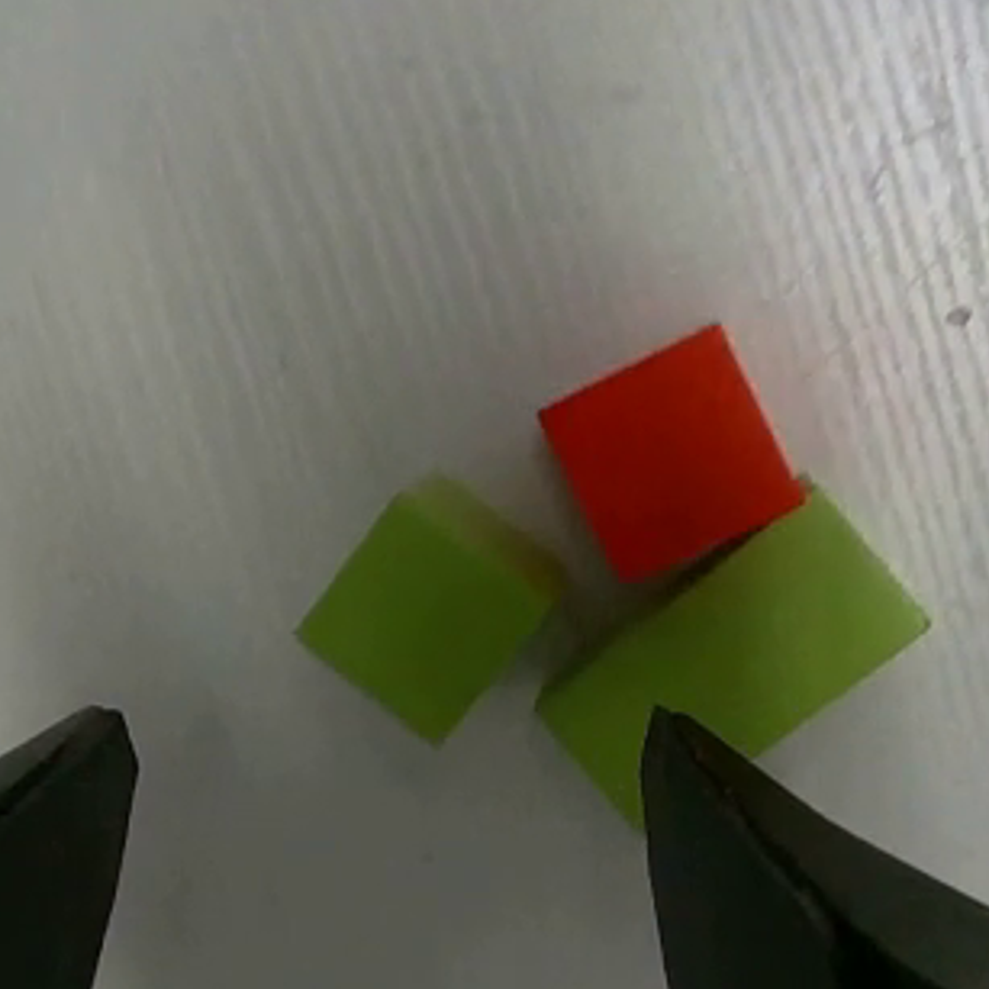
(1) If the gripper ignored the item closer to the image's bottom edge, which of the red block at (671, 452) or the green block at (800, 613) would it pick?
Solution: the red block
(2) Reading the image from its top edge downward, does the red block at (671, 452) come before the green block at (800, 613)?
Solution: yes
